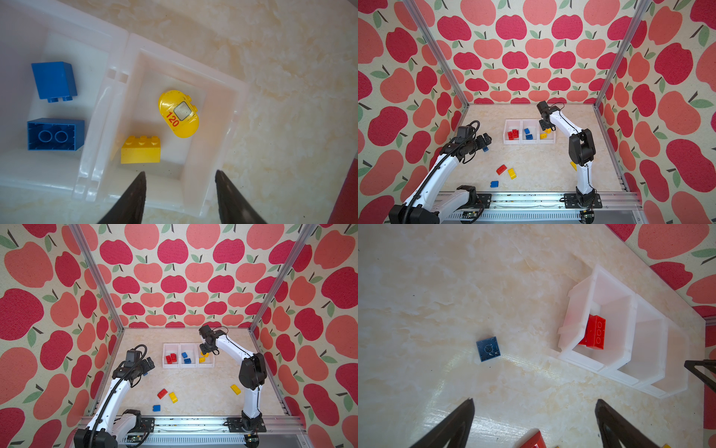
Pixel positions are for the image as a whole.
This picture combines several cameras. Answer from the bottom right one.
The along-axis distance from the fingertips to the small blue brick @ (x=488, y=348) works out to 11.7 cm.
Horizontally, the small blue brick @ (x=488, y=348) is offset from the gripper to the left.
